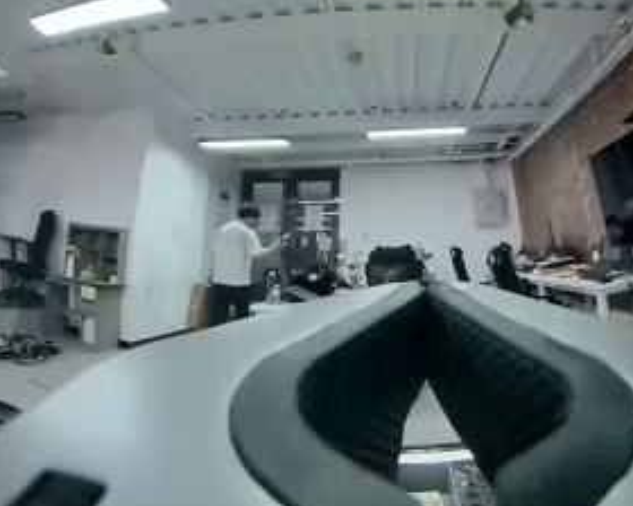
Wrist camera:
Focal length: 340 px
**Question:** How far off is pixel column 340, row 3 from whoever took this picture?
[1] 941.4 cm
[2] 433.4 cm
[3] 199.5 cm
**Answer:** 3

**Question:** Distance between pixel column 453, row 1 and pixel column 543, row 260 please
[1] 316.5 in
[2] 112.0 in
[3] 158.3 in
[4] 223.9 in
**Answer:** 2

